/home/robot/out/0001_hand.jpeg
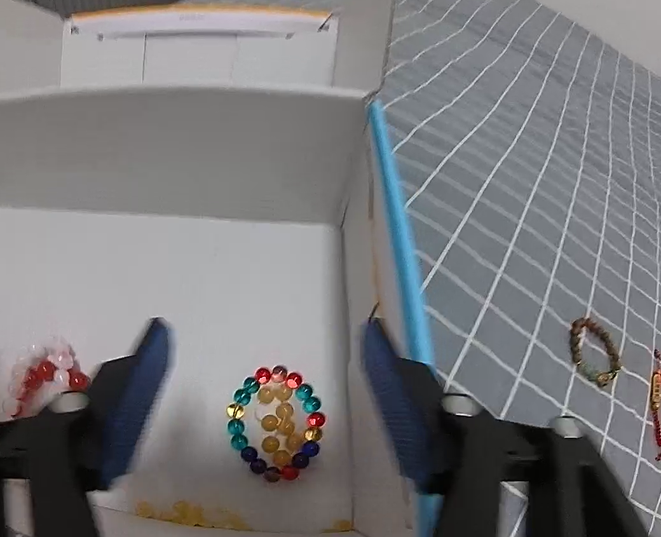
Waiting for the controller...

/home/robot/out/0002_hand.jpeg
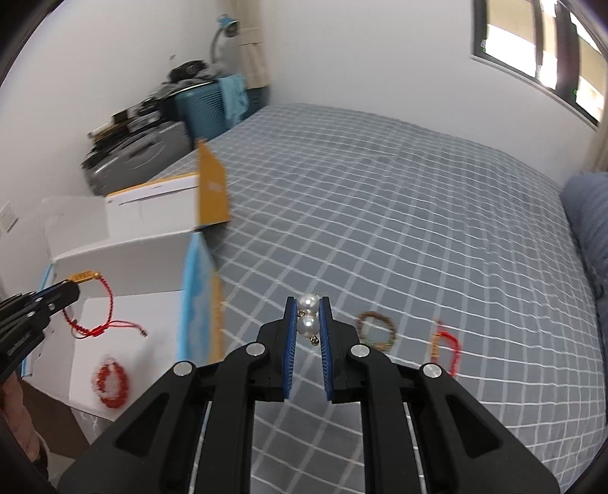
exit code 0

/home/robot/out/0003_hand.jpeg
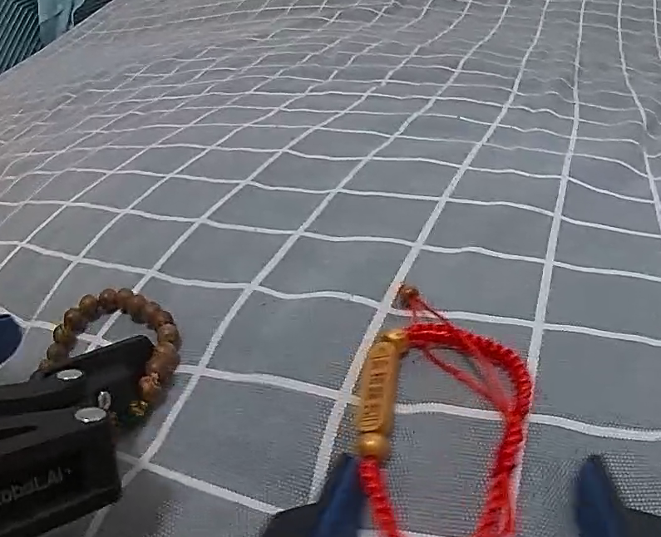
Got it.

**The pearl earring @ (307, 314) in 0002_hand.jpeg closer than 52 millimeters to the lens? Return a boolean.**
false

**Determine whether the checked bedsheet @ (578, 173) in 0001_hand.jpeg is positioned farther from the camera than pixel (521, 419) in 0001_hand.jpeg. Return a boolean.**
true

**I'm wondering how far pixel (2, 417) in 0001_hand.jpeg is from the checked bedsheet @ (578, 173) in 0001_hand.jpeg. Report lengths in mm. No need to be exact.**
650 millimeters

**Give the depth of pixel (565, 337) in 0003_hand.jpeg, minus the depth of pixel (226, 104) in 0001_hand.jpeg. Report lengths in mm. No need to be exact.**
-68 millimeters

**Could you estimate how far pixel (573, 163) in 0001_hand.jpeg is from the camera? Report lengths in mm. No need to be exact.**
447 millimeters

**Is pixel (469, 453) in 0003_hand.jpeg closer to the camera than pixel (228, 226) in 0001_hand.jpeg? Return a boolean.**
true

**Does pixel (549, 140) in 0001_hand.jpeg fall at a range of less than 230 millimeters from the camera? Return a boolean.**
false

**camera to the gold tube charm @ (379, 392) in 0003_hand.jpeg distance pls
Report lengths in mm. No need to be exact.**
131 millimeters

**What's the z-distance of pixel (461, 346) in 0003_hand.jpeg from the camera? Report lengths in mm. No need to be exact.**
143 millimeters

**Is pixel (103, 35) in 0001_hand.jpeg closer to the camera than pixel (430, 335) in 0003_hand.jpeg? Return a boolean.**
false

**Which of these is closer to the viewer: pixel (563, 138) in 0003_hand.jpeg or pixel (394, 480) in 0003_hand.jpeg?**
pixel (394, 480) in 0003_hand.jpeg

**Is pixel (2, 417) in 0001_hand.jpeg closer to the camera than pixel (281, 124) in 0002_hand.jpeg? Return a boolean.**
true

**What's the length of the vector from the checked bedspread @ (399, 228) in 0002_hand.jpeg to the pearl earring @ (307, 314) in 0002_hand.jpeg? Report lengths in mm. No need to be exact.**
408 millimeters

